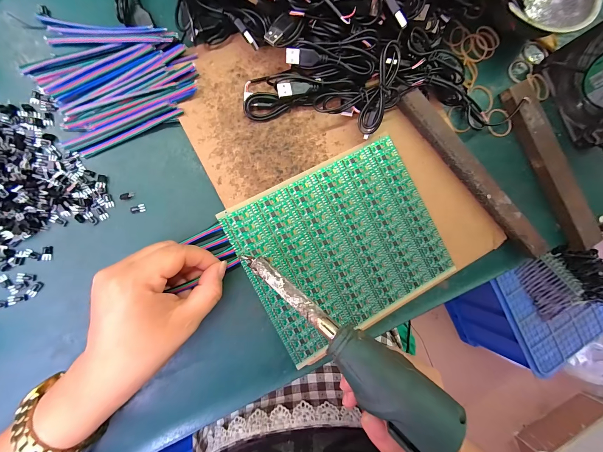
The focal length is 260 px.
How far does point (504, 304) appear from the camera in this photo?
816 millimetres

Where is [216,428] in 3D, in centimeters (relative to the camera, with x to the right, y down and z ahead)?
(-9.8, 23.4, 29.9)

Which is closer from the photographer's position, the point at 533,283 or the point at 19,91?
the point at 19,91

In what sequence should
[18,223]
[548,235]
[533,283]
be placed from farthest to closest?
[533,283] > [548,235] > [18,223]

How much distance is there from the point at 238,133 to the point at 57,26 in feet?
0.592

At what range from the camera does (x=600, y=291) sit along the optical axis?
77.2cm

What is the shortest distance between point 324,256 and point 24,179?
0.265 m

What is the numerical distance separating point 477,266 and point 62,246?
412 millimetres

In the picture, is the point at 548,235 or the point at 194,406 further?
the point at 548,235

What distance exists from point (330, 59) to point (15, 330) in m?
0.362

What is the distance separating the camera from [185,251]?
0.659 feet

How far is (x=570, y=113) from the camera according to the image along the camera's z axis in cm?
31.5

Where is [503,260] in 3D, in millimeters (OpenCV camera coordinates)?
(231, 39, 297)

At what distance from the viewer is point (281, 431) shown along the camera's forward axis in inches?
10.66

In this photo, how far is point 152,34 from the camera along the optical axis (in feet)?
0.778

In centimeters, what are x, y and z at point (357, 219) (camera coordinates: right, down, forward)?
(5.7, -0.7, 26.4)

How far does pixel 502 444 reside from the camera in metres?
1.202

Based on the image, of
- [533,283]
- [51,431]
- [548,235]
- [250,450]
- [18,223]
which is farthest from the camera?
[533,283]

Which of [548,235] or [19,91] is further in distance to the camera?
[548,235]

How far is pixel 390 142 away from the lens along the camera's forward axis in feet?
0.893

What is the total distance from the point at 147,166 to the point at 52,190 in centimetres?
7.7

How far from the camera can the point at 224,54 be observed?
9.92 inches

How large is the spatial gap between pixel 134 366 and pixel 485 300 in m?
1.023
